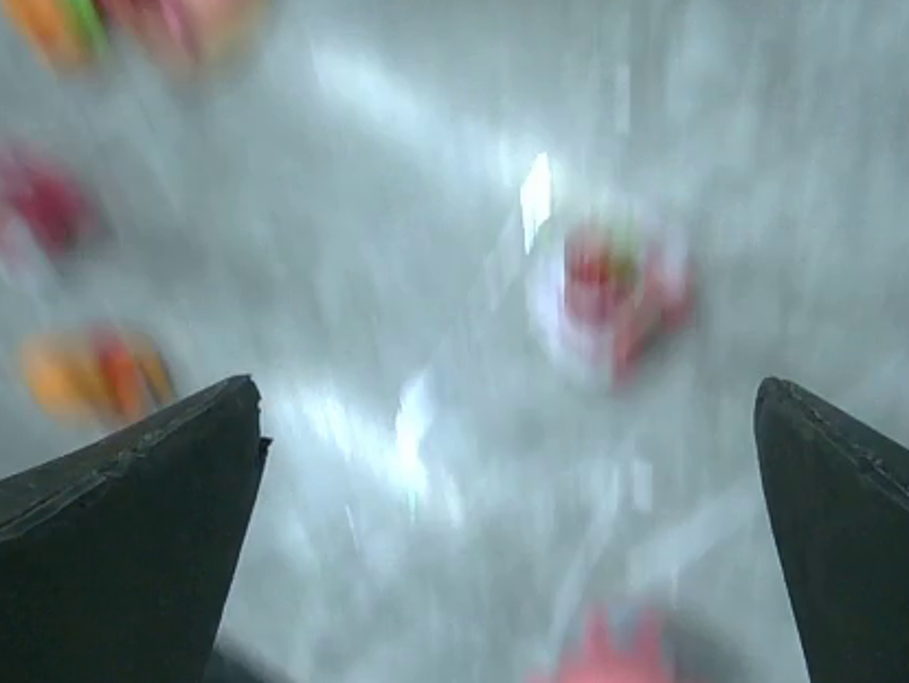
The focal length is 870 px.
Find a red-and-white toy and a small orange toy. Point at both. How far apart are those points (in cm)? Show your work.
Red-and-white toy: pixel (611, 286), depth ≈ 30.6 cm
Small orange toy: pixel (108, 376), depth ≈ 32.7 cm
Difference across the image ≈ 19.3 cm
Depth difference = 32.7 - 30.6 = 2.1 cm
Total distance = √(difference across the image² + depth difference²) = √(19.3² + 2.1²) = 19.4 cm
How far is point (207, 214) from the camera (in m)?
0.354
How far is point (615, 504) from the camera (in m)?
0.319
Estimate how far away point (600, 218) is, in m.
0.330
